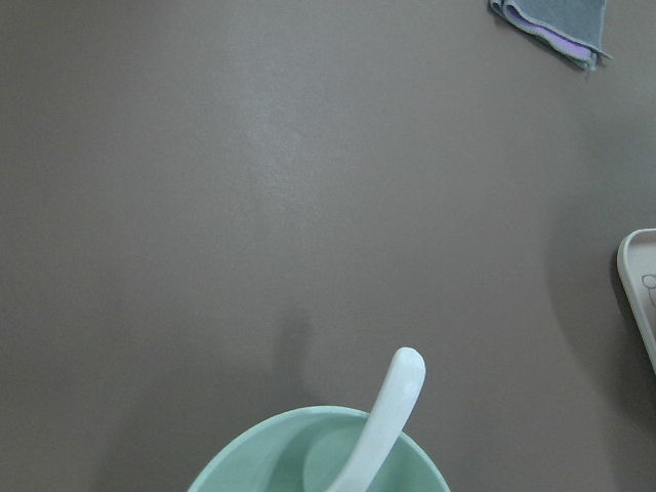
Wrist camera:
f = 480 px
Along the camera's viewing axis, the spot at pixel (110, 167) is 10.8 inches out.
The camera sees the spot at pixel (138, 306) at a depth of 10.0 inches.
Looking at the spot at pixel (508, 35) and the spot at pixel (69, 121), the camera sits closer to the spot at pixel (69, 121).
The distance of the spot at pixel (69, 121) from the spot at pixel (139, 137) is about 1.5 inches.
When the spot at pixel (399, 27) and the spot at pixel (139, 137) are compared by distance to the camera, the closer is the spot at pixel (139, 137).
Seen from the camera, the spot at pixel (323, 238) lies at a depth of 12.0 inches.
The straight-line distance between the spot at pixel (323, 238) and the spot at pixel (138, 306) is 4.6 inches.
